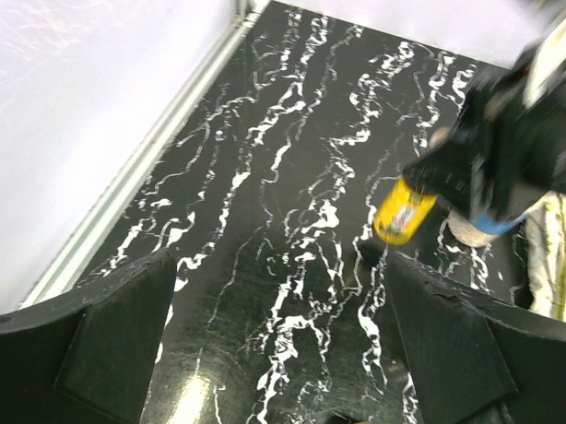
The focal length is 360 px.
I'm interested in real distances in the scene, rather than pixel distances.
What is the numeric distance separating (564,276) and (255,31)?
22.88 inches

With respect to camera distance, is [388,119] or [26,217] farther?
[388,119]

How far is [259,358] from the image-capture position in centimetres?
36.7

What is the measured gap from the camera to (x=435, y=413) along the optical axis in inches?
4.03

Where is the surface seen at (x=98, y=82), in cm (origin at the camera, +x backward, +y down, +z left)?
(-41.7, -15.0, 21.5)

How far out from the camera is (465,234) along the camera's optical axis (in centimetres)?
43.3

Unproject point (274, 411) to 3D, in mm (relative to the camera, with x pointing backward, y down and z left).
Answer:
(-344, 193, 8)

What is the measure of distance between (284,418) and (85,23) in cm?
44.6

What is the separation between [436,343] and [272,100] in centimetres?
49.5

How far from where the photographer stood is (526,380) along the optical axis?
65 mm

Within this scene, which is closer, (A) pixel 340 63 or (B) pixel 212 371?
(B) pixel 212 371

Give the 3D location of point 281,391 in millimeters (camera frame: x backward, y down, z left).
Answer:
(-353, 177, 1)

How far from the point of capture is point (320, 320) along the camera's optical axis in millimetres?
390

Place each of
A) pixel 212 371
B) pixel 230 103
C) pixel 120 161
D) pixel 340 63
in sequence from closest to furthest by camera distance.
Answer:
1. pixel 212 371
2. pixel 120 161
3. pixel 230 103
4. pixel 340 63

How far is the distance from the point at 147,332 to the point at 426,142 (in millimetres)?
504

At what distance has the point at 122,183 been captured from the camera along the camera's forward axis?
47.1 centimetres

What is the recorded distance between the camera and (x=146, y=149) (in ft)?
1.64

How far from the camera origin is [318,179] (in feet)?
1.58

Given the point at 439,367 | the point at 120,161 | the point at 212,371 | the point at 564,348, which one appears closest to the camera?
the point at 564,348

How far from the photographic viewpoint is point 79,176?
44.1cm

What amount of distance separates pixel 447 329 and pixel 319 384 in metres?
0.30

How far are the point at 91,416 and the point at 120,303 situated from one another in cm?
2.7

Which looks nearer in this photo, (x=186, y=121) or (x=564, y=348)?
(x=564, y=348)
